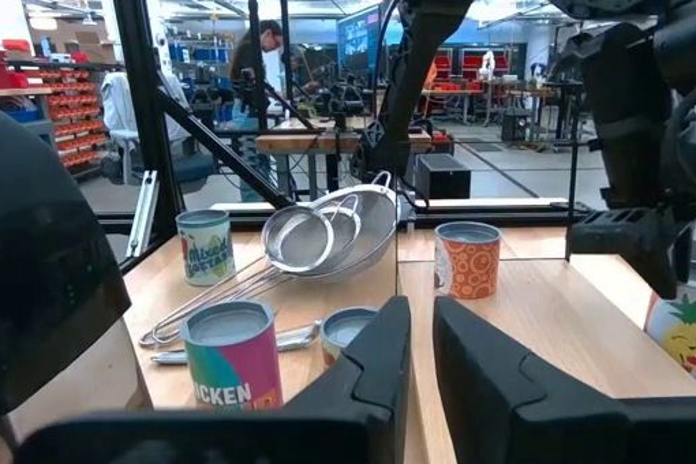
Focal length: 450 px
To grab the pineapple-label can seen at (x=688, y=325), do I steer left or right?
Right
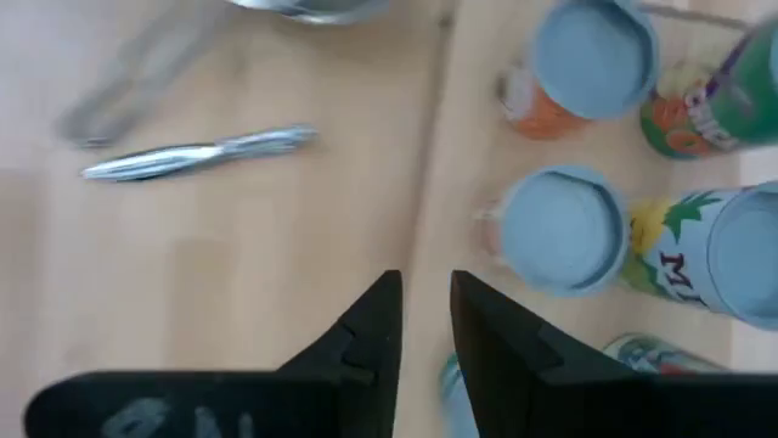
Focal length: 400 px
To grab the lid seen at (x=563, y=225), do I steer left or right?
Right
